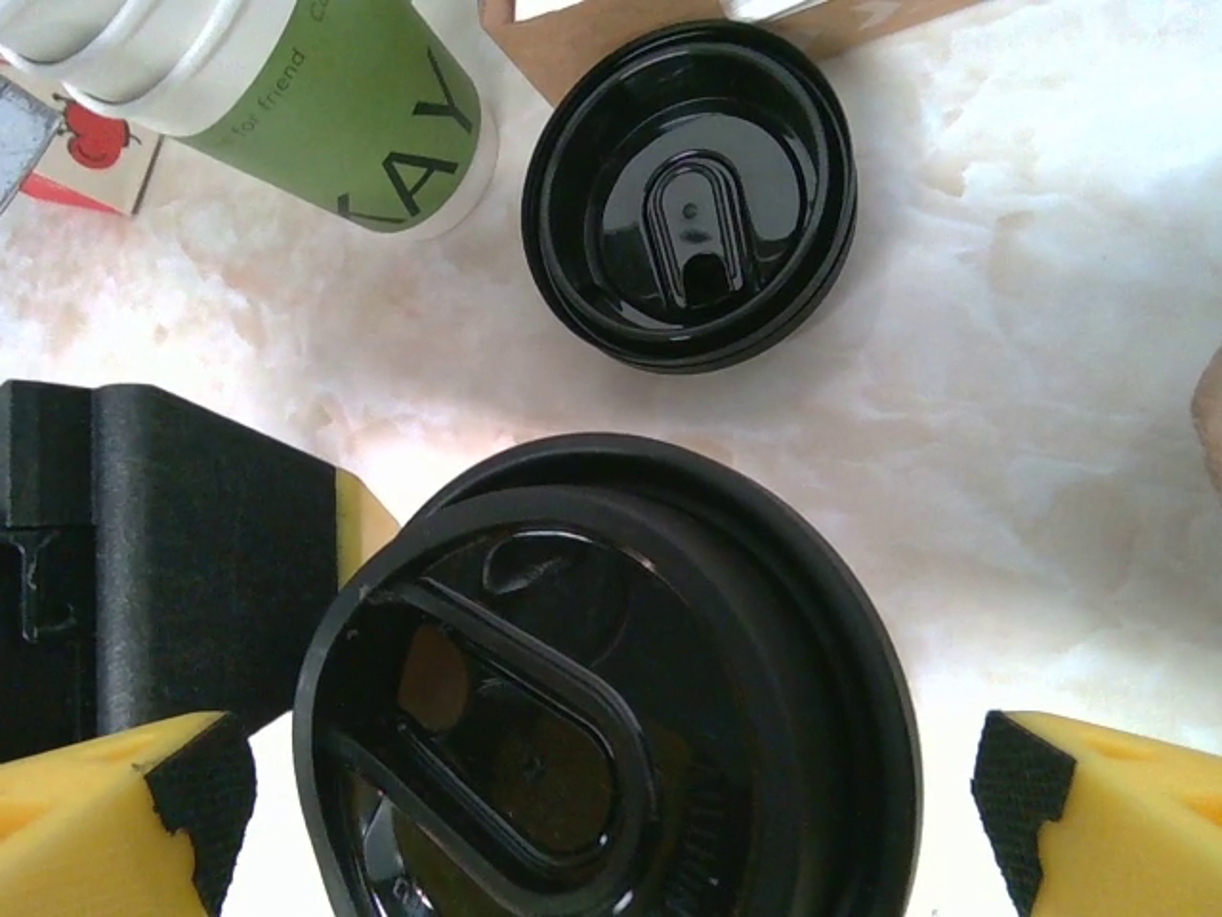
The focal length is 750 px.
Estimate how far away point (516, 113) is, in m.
0.27
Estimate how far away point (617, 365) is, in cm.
23.6
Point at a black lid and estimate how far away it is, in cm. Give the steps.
Pixel: (690, 205)
Edge pixels: (524, 196), (856, 196)
Size in the image = 856 - 524 = 332 px
Real size ~ 9.1 cm
Depth = focal length * real size / size in the image = 750 * 9.1 / 332 = 20.6 cm
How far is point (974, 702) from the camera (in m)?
0.18
